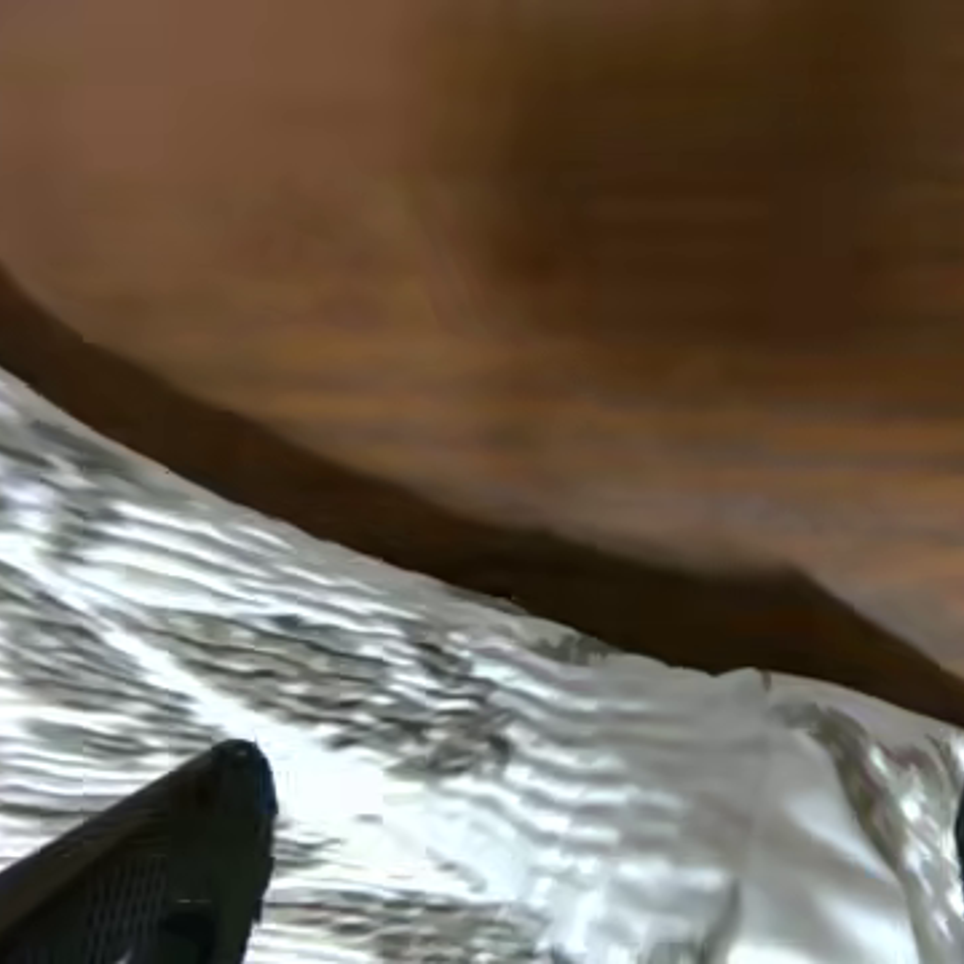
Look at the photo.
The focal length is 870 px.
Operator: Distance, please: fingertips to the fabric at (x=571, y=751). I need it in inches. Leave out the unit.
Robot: 2.0
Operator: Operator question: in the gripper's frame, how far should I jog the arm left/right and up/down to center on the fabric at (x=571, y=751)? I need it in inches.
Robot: left 0.2; down 1.3
